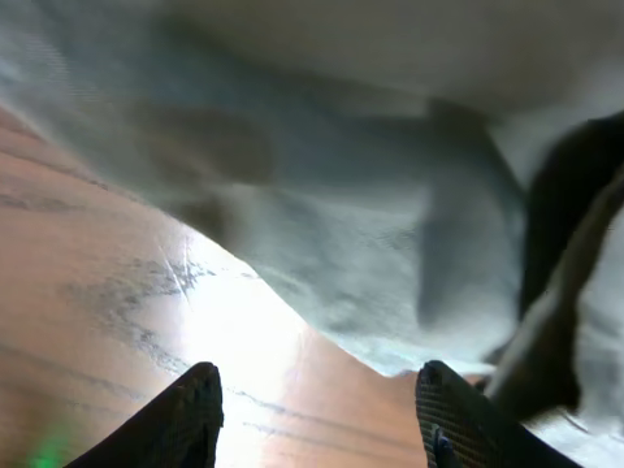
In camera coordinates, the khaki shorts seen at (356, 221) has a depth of 12.7 centimeters.
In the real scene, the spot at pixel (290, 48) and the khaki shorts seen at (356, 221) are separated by 5.2 centimeters, point to point.
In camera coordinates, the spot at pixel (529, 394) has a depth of 16.2 centimeters.
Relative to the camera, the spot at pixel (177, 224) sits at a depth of 12.7 centimeters.
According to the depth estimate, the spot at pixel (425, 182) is 12.3 centimeters from the camera.
